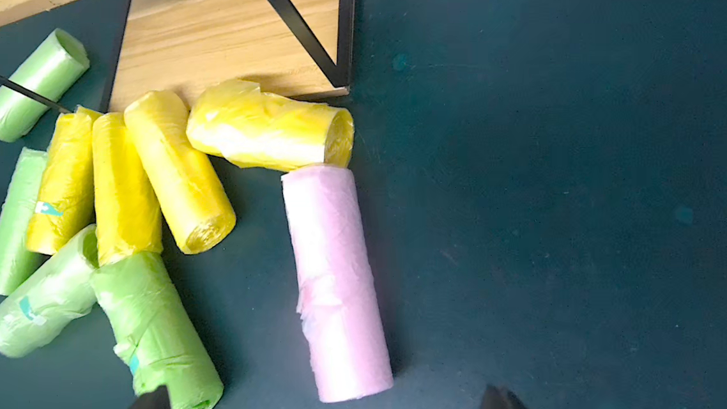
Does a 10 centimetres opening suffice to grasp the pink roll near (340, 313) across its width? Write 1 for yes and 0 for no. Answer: 1
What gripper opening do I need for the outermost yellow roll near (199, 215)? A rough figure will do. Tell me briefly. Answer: 5 centimetres
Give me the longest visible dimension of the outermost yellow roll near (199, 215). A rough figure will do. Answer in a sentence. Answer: It measures roughly 14 centimetres.
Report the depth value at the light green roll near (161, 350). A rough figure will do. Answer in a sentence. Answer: The camera is 31 centimetres from the light green roll near (161, 350).
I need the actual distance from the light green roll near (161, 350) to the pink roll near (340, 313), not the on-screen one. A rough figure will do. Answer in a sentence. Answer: I get 14 centimetres.
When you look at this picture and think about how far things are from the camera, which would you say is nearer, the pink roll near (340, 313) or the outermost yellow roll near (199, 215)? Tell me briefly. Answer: Going with the pink roll.
